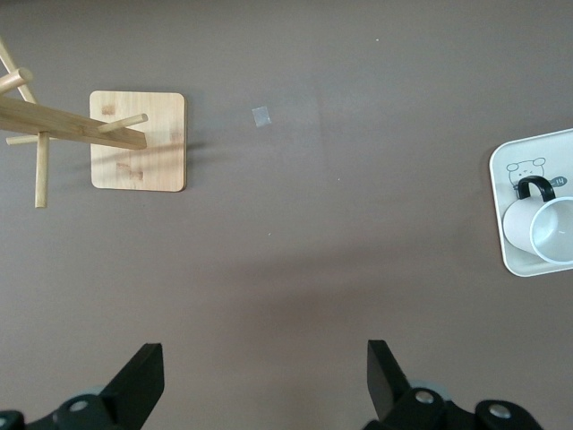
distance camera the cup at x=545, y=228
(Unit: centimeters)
54.7 cm.
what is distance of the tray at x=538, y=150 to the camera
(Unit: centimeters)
54.2 cm.
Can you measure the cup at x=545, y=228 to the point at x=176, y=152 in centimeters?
60.7 cm.
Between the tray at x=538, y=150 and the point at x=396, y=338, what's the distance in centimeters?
38.0 cm.
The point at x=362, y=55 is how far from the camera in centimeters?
54.3 cm.
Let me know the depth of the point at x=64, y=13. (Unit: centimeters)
56.5 cm.
